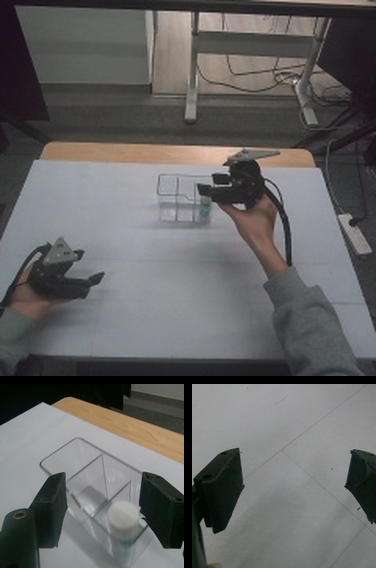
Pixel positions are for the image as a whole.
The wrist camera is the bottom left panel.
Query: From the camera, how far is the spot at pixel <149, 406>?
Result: approximately 162.7 cm
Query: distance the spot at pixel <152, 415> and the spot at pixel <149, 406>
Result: approximately 16.3 cm
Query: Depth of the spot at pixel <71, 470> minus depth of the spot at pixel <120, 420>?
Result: approximately -20.1 cm
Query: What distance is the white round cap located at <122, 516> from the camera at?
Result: approximately 13.5 cm
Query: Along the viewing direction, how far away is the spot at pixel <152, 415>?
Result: approximately 152.5 cm
